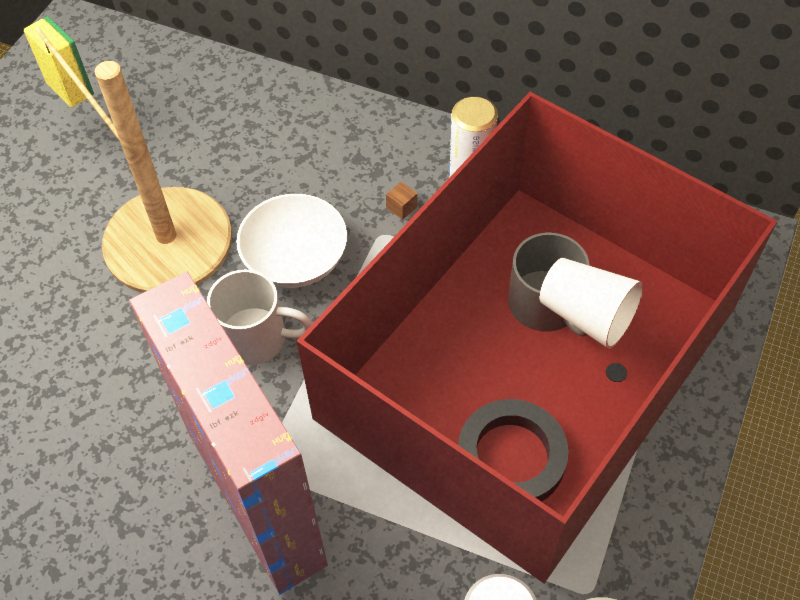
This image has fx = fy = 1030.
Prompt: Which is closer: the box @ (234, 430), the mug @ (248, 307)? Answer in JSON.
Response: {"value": "box"}

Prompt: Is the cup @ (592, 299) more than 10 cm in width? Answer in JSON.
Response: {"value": false}

